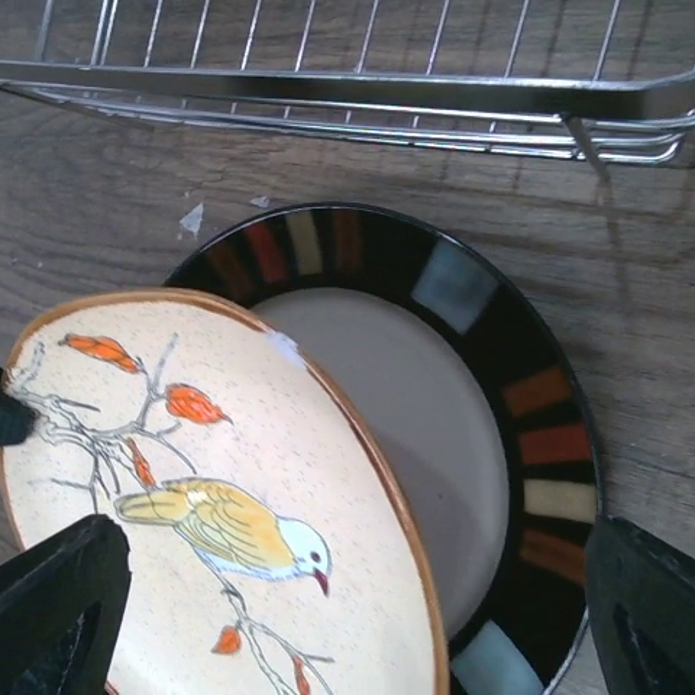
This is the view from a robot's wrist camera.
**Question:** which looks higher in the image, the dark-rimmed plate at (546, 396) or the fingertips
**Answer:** The dark-rimmed plate at (546, 396) is higher in the image.

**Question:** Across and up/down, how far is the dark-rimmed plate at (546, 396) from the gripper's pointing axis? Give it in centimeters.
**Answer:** The gripper should go 6.5 cm right and 2.5 cm down.

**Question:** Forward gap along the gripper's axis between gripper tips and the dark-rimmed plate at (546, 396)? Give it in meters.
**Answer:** The dark-rimmed plate at (546, 396) is 0.097 m ahead.

